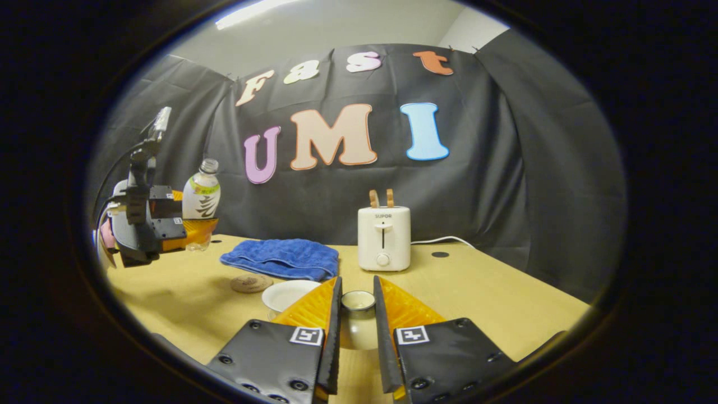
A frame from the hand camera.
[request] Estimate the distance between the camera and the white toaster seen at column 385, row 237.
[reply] 40.4 cm
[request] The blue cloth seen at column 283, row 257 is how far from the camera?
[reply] 39.5 cm
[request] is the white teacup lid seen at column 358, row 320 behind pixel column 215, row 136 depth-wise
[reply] No
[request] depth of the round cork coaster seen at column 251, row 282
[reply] 28.9 cm
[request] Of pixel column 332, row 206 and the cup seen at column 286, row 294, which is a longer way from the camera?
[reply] Pixel column 332, row 206
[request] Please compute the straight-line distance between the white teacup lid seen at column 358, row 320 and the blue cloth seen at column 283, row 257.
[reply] 35.2 cm
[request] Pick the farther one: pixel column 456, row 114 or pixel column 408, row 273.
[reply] Pixel column 456, row 114
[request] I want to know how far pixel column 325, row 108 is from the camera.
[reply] 74.6 cm
